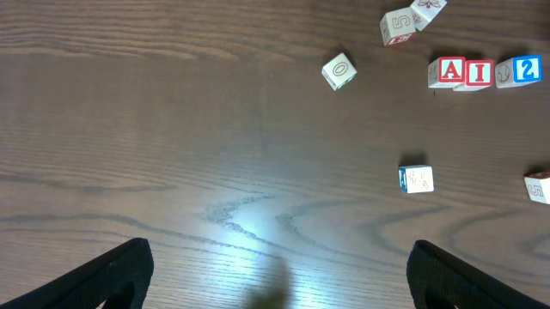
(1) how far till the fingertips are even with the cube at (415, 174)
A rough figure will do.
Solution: 216 mm.
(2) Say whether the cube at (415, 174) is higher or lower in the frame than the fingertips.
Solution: Higher.
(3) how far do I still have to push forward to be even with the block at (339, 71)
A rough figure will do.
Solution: 275 mm.
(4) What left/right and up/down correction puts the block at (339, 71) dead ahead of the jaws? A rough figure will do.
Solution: Right 75 mm, up 15 mm.
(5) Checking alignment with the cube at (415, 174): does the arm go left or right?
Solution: Right.
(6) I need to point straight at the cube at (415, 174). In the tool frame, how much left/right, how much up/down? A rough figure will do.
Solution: Right 165 mm, down 94 mm.
